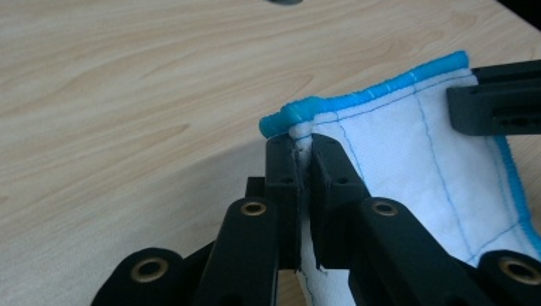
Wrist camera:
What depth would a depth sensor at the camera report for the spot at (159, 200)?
0.155 meters or so.

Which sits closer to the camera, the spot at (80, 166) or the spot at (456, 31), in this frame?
Pretty sure it's the spot at (80, 166).

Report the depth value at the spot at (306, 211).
About 0.093 meters.

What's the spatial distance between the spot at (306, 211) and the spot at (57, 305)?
~0.111 meters

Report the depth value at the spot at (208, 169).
Around 0.169 meters.

